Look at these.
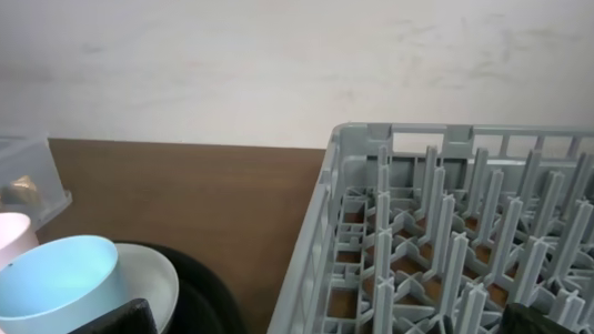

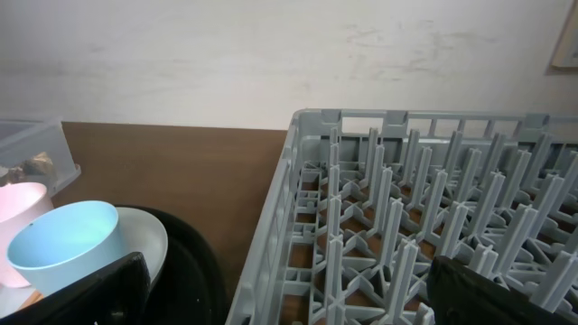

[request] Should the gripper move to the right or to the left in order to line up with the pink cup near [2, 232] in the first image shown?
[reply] left
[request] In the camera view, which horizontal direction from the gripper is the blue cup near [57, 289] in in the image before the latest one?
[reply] left
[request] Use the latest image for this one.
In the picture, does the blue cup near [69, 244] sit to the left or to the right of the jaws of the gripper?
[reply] left
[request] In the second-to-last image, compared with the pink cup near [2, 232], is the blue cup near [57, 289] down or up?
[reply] down
